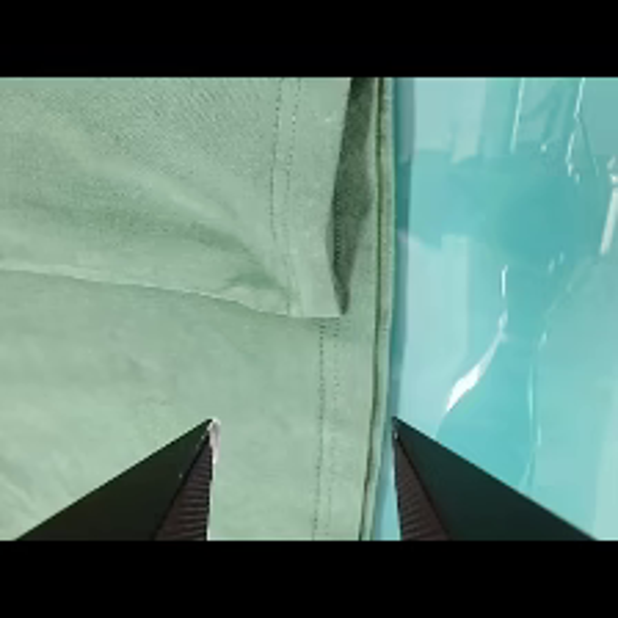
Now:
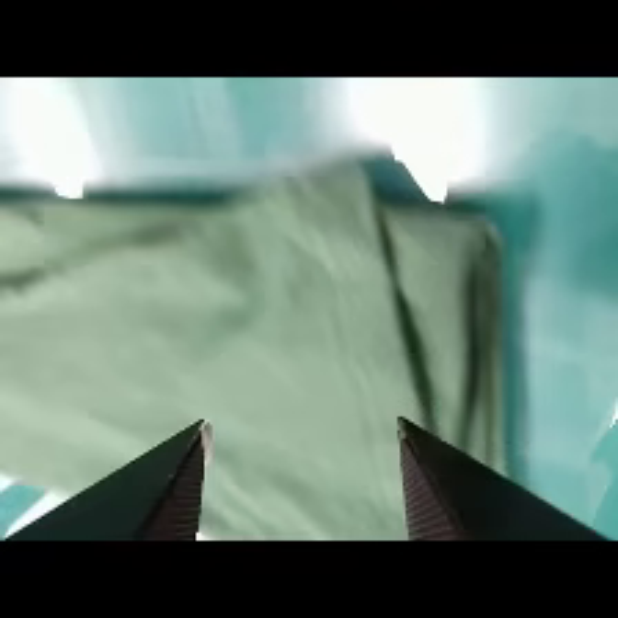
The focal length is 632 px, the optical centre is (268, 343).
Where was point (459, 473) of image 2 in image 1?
on the gripper
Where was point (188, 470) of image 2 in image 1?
on the gripper
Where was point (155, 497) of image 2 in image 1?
on the gripper
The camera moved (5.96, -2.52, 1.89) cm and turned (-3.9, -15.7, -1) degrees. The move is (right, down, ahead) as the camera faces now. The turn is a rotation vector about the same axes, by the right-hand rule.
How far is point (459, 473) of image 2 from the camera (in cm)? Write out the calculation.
In image 1: it moves with the camera, so can't triangulate
Depth ~ 13.5 cm
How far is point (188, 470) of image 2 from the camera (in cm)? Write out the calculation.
In image 1: it moves with the camera, so can't triangulate
Depth ~ 14.4 cm
